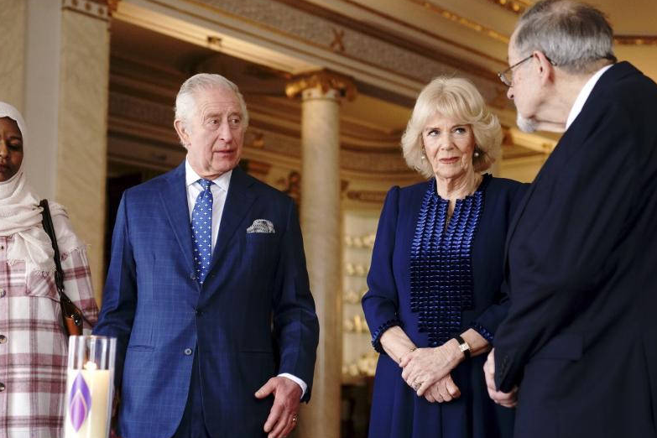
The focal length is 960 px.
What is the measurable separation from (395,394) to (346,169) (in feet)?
37.1

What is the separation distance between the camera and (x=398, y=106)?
1040cm

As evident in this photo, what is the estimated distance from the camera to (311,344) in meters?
2.60

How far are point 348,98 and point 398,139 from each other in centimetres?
422

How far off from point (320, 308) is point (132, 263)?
6.27m

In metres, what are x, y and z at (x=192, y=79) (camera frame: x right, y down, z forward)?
(-0.37, -0.38, 2.62)

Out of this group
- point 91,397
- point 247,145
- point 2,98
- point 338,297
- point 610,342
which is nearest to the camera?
point 91,397

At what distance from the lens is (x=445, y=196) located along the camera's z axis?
9.31 ft

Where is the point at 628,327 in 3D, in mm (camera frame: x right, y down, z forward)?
(571, 207, 1827)

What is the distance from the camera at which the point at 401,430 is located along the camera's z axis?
2.64m

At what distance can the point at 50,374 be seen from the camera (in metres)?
2.86

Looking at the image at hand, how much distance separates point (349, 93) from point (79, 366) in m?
7.73

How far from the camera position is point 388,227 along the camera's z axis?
9.44 feet

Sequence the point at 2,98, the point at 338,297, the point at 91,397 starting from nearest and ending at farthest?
the point at 91,397 → the point at 2,98 → the point at 338,297

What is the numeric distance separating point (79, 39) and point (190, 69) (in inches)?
145

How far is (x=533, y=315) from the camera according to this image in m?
1.88

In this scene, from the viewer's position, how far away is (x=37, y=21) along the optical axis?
6312 millimetres

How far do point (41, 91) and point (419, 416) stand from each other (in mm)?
4475

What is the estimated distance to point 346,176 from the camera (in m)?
13.9

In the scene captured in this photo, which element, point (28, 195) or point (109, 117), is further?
point (109, 117)

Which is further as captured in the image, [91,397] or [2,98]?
[2,98]

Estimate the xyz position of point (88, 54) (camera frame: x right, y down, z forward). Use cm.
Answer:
(-163, -112, 651)
